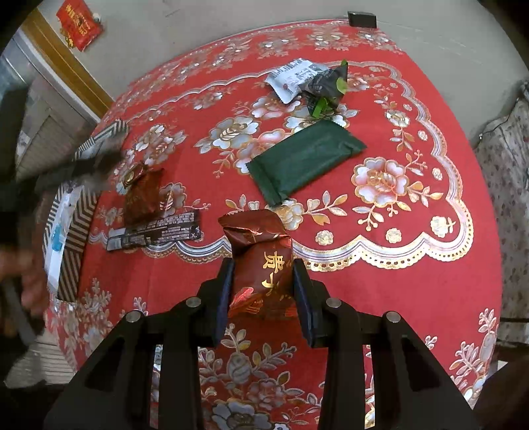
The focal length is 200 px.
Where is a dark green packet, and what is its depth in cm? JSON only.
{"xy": [294, 161], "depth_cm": 15.9}
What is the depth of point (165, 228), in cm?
17.2
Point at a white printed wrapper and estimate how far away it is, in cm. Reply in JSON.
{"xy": [285, 79], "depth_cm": 19.5}
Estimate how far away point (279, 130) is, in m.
0.188
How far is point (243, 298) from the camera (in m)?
0.095
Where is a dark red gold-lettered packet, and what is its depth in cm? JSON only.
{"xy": [261, 245], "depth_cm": 11.4}
